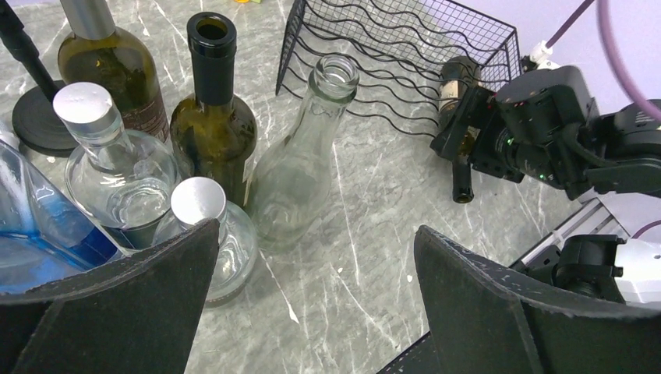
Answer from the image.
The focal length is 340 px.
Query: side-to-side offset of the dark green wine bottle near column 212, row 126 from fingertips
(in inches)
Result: left: 3.5
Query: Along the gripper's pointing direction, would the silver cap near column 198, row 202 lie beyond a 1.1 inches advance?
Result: yes
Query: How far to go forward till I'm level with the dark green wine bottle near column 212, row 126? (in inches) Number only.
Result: 5.0
